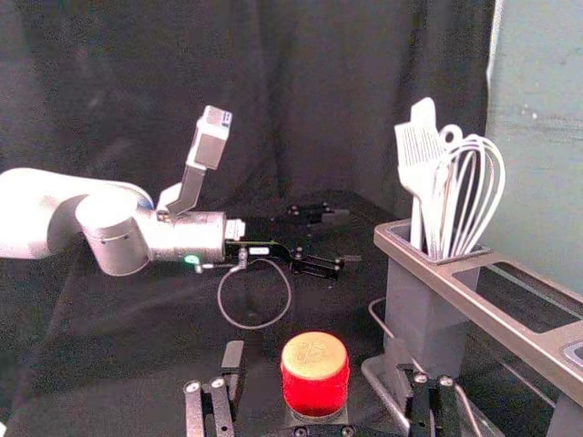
Operator: How far off is the red bottle cap at pixel [314, 373] from whoever took this picture? Reply in plain English.
Robot: About 14.8 centimetres.
Operator: Grasp planning: width of the red bottle cap at pixel [314, 373]? Reply in plain English.
Robot: The red bottle cap at pixel [314, 373]: about 3.0 centimetres.
